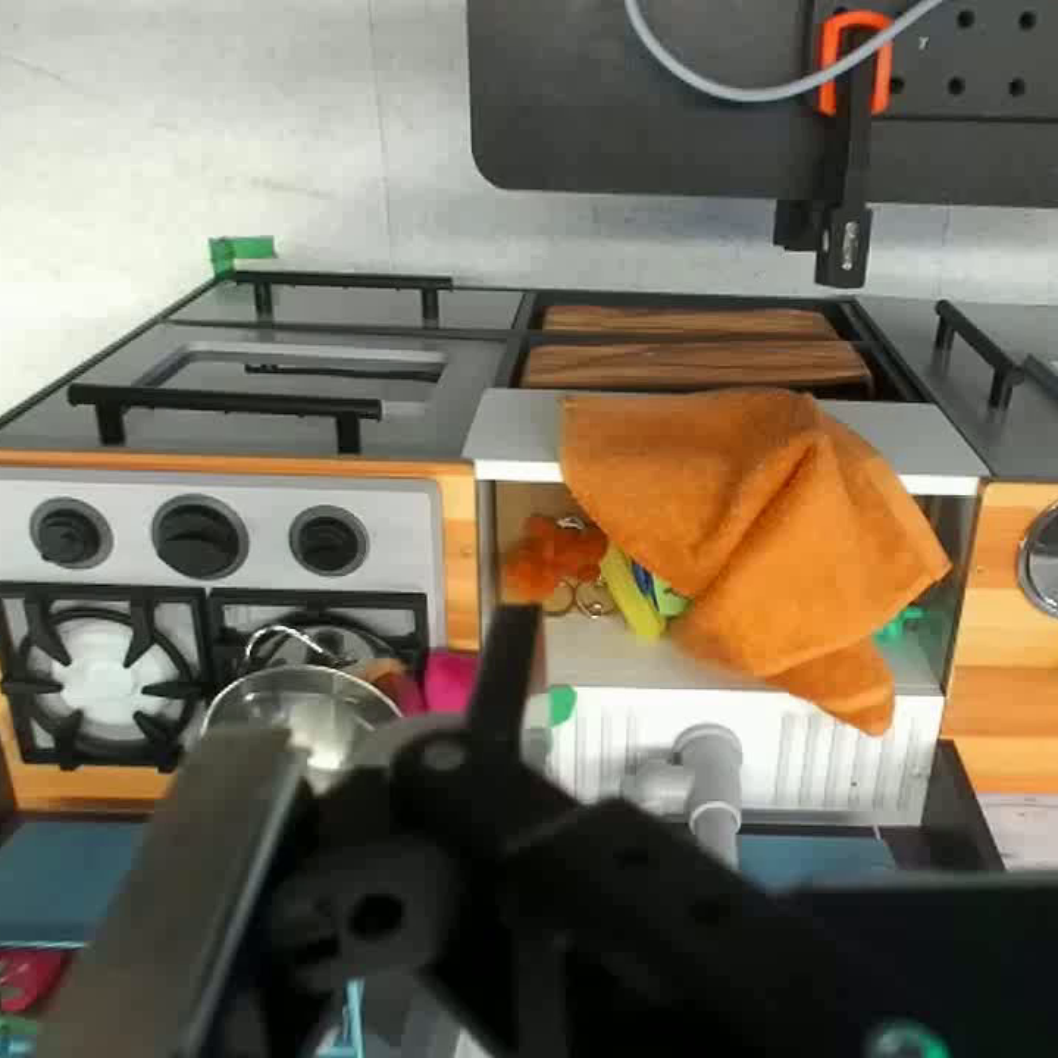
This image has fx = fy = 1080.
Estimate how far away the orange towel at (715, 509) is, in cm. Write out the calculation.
Real size ≈ 25.5 cm
Edges: (561, 441), (913, 598)
Size in pixels = √((913 - 561)² + (598 - 441)²) = 385 px
Depth = focal length × real size / size in pixels = 1080 × 25.5 / 385 = 71.5 cm
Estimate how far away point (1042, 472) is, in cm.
75.7
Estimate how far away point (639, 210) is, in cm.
119.6
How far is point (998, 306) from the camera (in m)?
1.27
